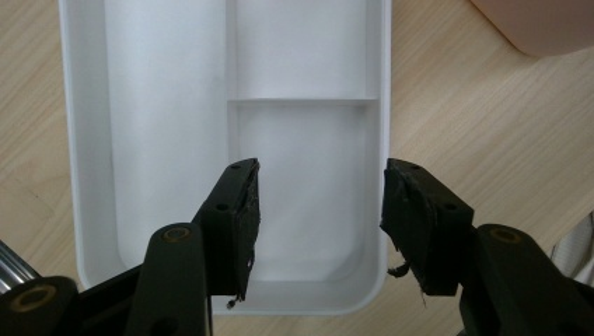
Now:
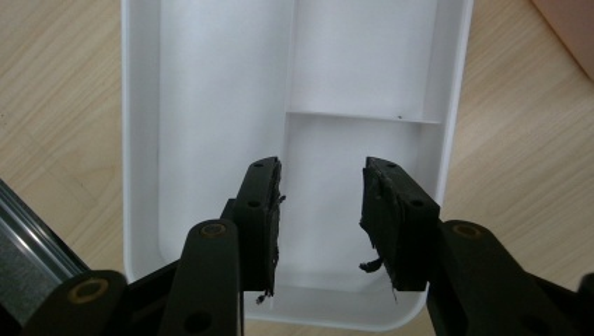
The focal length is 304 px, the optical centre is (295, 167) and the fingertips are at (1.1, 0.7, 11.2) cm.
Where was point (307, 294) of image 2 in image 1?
[273, 287]
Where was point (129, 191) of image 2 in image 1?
[78, 195]
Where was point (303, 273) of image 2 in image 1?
[267, 268]
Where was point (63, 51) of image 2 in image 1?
[11, 64]
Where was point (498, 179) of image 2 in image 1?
[447, 153]
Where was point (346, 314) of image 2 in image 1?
[311, 302]
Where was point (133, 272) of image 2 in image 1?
[88, 277]
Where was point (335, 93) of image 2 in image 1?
[278, 79]
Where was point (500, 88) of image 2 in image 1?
[437, 66]
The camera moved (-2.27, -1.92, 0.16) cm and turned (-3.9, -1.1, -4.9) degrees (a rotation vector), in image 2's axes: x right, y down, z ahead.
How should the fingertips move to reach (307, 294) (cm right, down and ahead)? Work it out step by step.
In image 1: (273, 287)
Lens distortion: small
Without the rotation = (273, 287) rotated by (3.9, 1.1, 4.9) degrees = (270, 262)
Disparity in x = 270 − 307 = -37 px
Pixels from centre = 270 − 295 = -25 px
Depth = (focal length × move right − pixels from centre × move ahead) / disparity = (304 × (-2.27) − (-25) × 0.16) / (-37) = (-690.08 − (-4)) / (-37) = -686.08 / (-37) = 18.5 cm
Right of the camera = (x − centre x) × depth / focal length = (307 − 295) × 18.5 / 304 = 0.7 cm
Down from the camera = (y − centre y) × depth / focal length = (294 − 167) × 18.5 / 304 = 7.7 cm
From the fingertips = (right, down, depth) − fingertips = (0.7, 7.7, 18.5) − (1.1, 0.7, 11.2) = (-0.4, 7.0, 7.3) cm
Is that point where the fingertips would close? no
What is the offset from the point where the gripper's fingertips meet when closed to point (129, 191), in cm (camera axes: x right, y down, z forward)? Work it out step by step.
In image 1: (78, 195)
Lens distortion: small
Without the rotation = (78, 195) rotated by (3.9, 1.1, 4.9) degrees = (86, 156)
Disparity in x = 86 − 129 = -43 px
Pixels from centre = 86 − 295 = -209 px
Depth = (focal length × move right − pixels from centre × move ahead) / disparity = (304 × (-2.27) − (-209) × 0.16) / (-43) = (-690.08 − (-33.44)) / (-43) = -656.64 / (-43) = 15.3 cm
Right of the camera = (x − centre x) × depth / focal length = (129 − 295) × 15.3 / 304 = -8.4 cm
Down from the camera = (y − centre y) × depth / focal length = (191 − 167) × 15.3 / 304 = 1.2 cm
From the fingertips = (right, down, depth) − fingertips = (-8.4, 1.2, 15.3) − (1.1, 0.7, 11.2) = (-9.5, 0.5, 4.1) cm
Is that point where the fingertips would close? no
